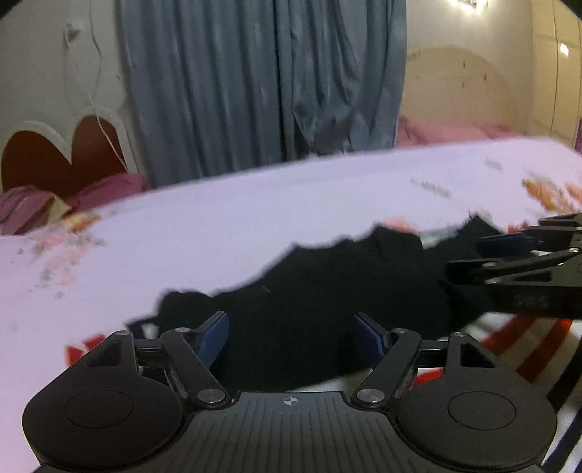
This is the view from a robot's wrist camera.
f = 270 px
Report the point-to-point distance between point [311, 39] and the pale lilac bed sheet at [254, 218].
1.30 meters
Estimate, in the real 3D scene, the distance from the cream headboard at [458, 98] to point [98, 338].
2.22 meters
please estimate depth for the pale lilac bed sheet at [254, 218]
0.32 meters
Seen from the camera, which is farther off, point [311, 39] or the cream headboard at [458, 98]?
the cream headboard at [458, 98]
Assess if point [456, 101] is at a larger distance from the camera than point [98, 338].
yes
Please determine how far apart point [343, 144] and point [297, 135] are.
0.26 meters
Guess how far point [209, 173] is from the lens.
1.39 meters
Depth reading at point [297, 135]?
1.38 meters
